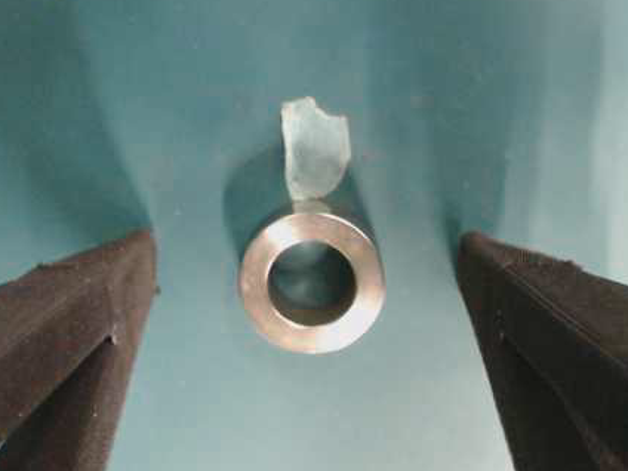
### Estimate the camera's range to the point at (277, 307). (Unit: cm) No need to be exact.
15 cm.

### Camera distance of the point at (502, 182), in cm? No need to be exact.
15 cm.

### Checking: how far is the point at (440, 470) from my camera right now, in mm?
168 mm.

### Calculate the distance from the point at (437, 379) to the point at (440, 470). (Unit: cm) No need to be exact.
2 cm.

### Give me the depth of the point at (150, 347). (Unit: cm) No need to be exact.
16 cm.

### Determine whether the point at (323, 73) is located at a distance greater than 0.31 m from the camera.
No.

